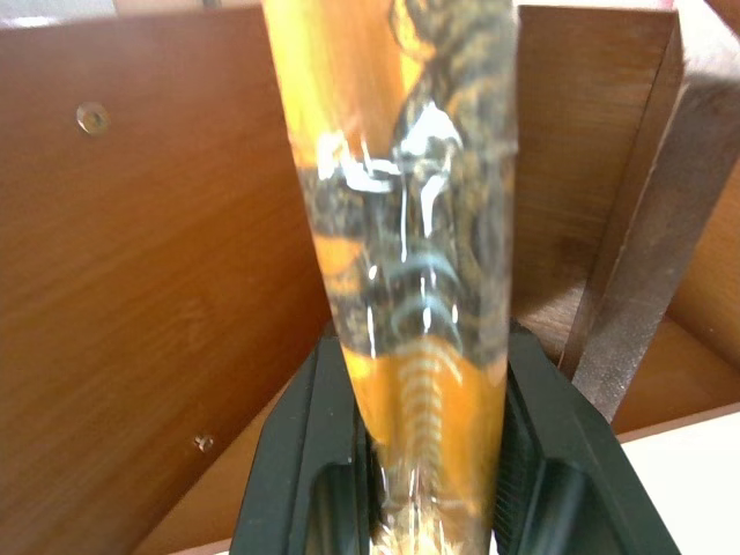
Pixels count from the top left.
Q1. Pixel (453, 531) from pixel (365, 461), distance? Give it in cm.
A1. 1.8 cm

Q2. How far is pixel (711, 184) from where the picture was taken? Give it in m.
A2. 0.063 m

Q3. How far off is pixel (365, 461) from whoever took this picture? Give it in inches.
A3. 2.4 in

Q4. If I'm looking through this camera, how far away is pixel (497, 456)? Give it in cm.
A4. 6.5 cm

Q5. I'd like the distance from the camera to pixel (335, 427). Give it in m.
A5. 0.062 m

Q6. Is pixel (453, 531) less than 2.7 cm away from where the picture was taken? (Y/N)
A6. N

